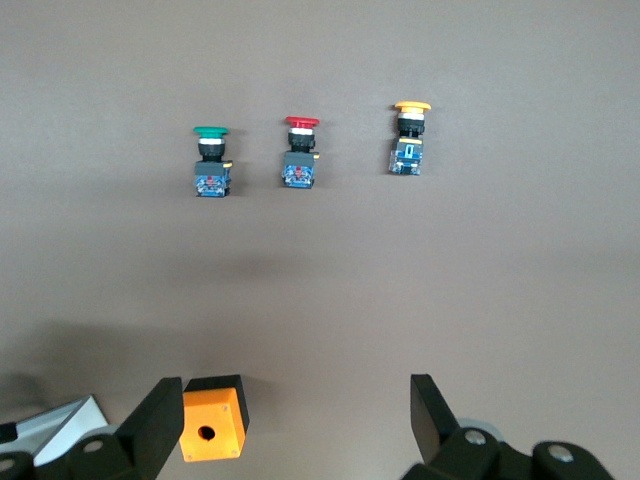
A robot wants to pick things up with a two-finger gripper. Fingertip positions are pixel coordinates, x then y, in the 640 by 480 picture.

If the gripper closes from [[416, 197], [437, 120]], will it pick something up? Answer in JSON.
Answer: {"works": false, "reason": "slips"}

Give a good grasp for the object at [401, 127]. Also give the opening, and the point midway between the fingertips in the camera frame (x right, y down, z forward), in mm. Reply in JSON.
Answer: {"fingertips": [[384, 137], [428, 140]], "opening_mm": 50, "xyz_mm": [96, -116, 438]}

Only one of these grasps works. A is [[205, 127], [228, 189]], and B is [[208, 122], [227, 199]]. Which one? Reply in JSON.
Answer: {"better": "B", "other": "finger_hits_object"}

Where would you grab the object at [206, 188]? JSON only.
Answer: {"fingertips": [[192, 160], [240, 164]]}

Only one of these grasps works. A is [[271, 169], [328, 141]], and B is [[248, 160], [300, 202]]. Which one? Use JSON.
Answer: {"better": "A", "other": "slips"}

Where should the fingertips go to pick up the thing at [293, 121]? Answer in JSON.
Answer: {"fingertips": [[277, 151], [327, 154]]}

